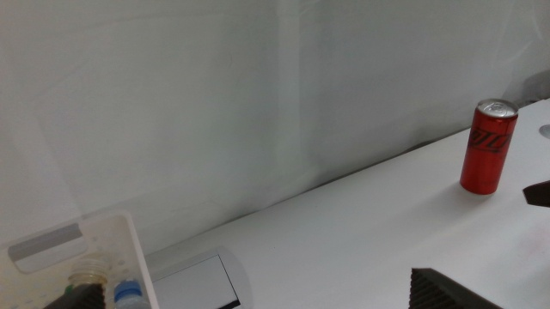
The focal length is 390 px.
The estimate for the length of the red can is 13.6 centimeters.
